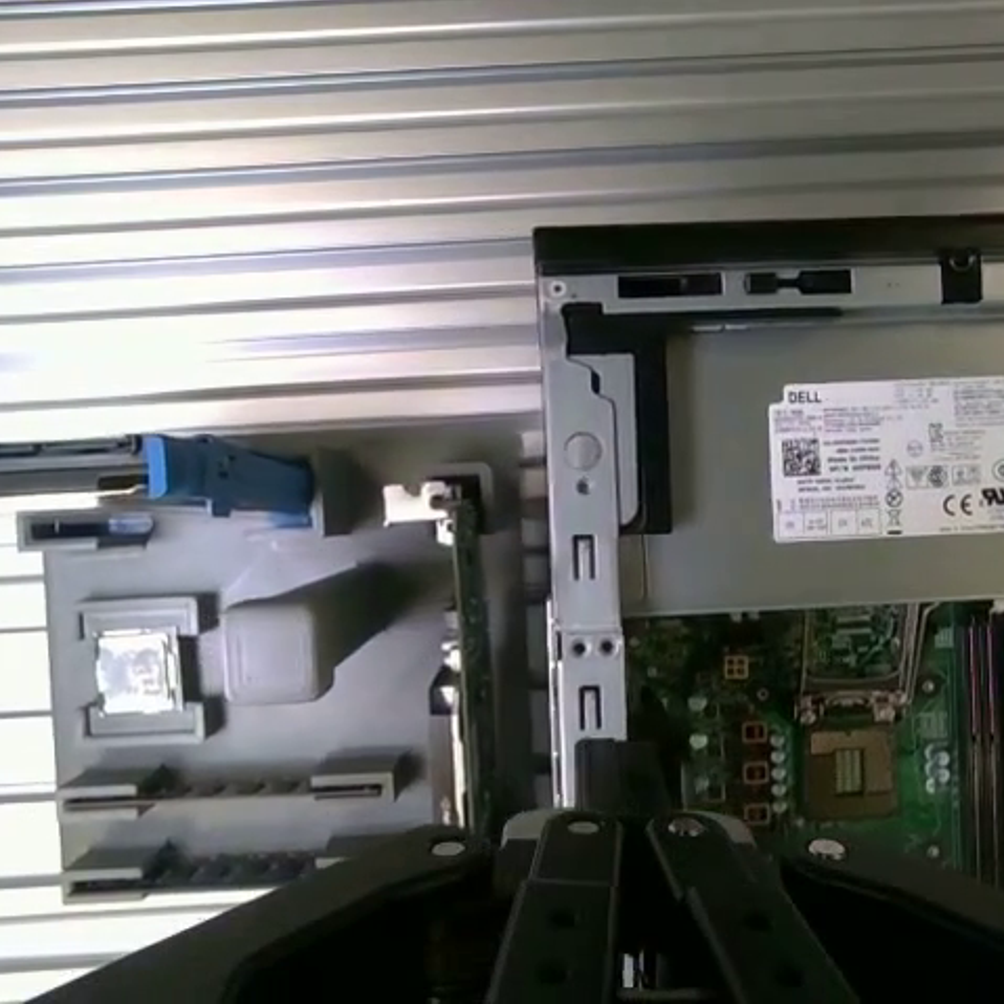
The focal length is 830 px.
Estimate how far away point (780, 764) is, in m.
0.37
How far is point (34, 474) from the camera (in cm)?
22.3
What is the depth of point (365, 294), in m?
0.38
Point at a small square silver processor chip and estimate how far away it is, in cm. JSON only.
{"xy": [135, 659], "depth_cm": 35.9}
